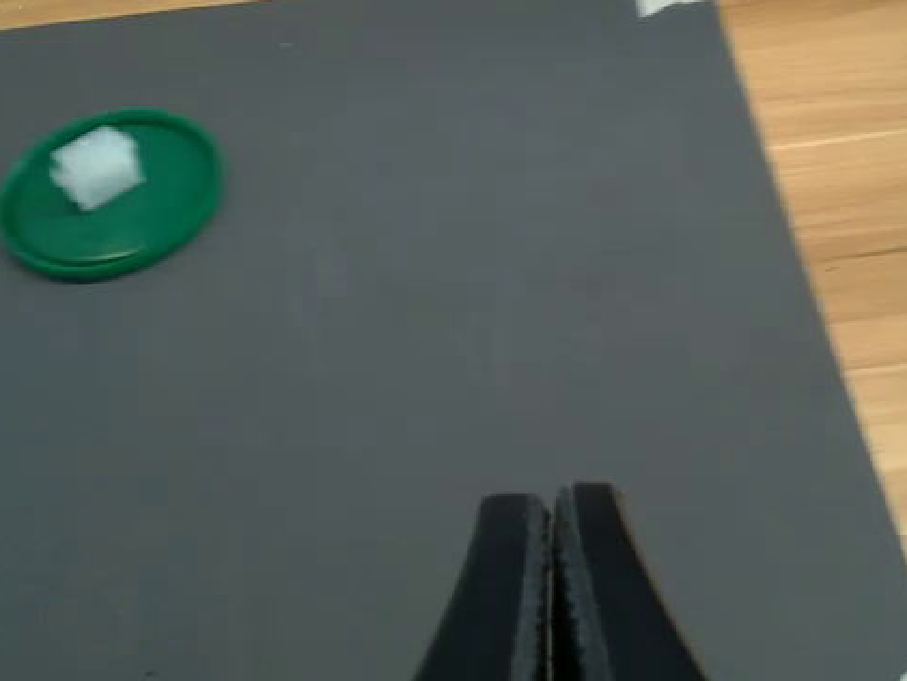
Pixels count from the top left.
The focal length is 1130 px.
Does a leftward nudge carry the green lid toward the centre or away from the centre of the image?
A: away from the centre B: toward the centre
A
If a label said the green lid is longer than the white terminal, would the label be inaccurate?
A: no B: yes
A
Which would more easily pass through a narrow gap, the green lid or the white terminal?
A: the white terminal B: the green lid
A
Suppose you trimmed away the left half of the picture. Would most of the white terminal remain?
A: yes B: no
B
